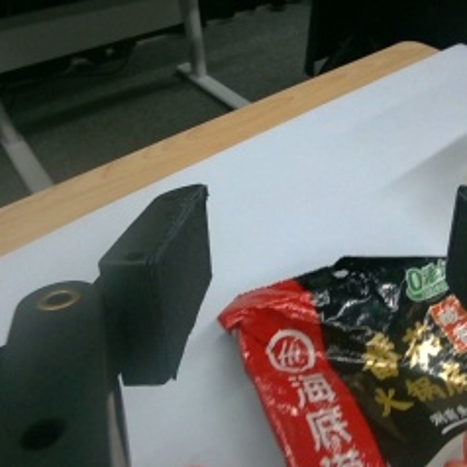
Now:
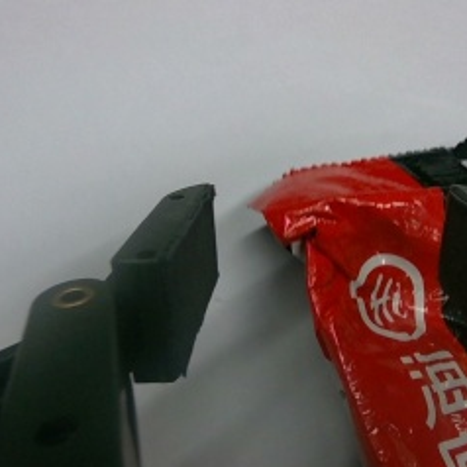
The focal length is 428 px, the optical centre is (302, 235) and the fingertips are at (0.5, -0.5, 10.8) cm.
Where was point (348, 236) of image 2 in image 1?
[258, 325]
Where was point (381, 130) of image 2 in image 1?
[294, 262]
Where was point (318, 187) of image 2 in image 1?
[248, 301]
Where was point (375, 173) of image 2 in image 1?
[282, 288]
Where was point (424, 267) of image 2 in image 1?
[307, 334]
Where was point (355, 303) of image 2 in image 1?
[268, 356]
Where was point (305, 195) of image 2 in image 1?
[239, 306]
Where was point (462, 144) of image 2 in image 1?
[337, 262]
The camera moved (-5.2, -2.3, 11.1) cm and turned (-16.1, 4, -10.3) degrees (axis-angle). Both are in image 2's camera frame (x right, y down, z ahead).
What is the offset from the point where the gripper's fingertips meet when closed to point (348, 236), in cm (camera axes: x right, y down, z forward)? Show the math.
In image 1: (258, 325)
Lens distortion: small
Without the rotation = (258, 325) rotated by (16.1, -4, 10.3) degrees = (224, 192)
Disparity in x = 224 - 348 = -124 px
Pixels from centre = 224 - 302 = -78 px
Depth = (focal length * move right - pixels from centre * move ahead) / disparity = (428 * (-5.2) - (-78) * 11.1) / (-124) = (-2225.6 - (-865.8)) / (-124) = -1359.8 / (-124) = 11.0 cm
Right of the camera = (x - centre x) * depth / focal length = (348 - 302) * 11.0 / 428 = 1.2 cm
Down from the camera = (y - centre y) * depth / focal length = (236 - 235) * 11.0 / 428 = 0.0 cm
Offset = (right, down, depth) - fingertips = (1.2, 0.0, 11.0) - (0.5, -0.5, 10.8) = (0.7, 0.5, 0.2) cm
Is that point where the fingertips would close? yes
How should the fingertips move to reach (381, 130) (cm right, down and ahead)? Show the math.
In image 1: (294, 262)
Lens distortion: small
Without the rotation = (294, 262) rotated by (16.1, -4, 10.3) degrees = (270, 136)
Disparity in x = 270 - 381 = -111 px
Pixels from centre = 270 - 302 = -32 px
Depth = (focal length * move right - pixels from centre * move ahead) / disparity = (428 * (-5.2) - (-32) * 11.1) / (-111) = (-2225.6 - (-355.2)) / (-111) = -1870.4 / (-111) = 16.9 cm
Right of the camera = (x - centre x) * depth / focal length = (381 - 302) * 16.9 / 428 = 3.1 cm
Down from the camera = (y - centre y) * depth / focal length = (130 - 235) * 16.9 / 428 = -4.1 cm
Offset = (right, down, depth) - fingertips = (3.1, -4.1, 16.9) - (0.5, -0.5, 10.8) = (2.6, -3.6, 6.1) cm
Is that point where the fingertips would close? no
